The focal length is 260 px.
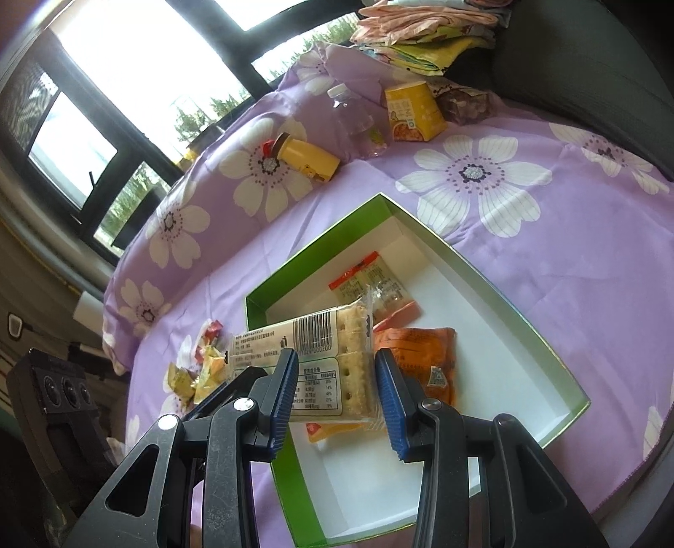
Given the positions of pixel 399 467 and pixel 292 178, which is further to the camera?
pixel 292 178

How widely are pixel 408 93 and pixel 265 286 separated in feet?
1.35

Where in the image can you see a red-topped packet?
(370, 283)

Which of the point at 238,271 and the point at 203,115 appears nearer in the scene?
the point at 238,271

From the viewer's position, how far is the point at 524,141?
0.28 m

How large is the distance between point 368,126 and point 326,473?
1.814ft

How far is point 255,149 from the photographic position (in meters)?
0.50

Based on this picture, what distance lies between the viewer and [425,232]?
213mm

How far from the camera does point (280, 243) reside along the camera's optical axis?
1.494 ft

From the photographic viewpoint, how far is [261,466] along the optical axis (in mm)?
236

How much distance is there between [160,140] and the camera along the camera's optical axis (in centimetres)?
89.9

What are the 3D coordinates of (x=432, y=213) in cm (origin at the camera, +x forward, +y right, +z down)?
(30.8, 12.5, -9.5)

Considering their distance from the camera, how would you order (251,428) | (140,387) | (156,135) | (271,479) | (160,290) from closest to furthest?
1. (251,428)
2. (271,479)
3. (140,387)
4. (160,290)
5. (156,135)

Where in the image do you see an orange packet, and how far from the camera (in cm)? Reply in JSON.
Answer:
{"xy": [425, 358], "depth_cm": 17.2}

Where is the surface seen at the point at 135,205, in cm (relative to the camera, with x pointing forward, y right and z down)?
(104.6, -108.0, -45.1)

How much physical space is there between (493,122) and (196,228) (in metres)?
0.70

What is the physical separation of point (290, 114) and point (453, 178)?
0.38 m

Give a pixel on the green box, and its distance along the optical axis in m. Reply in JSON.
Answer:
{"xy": [491, 337], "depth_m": 0.192}

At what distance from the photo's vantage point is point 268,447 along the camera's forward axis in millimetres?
66

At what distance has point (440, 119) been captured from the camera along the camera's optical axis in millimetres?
407
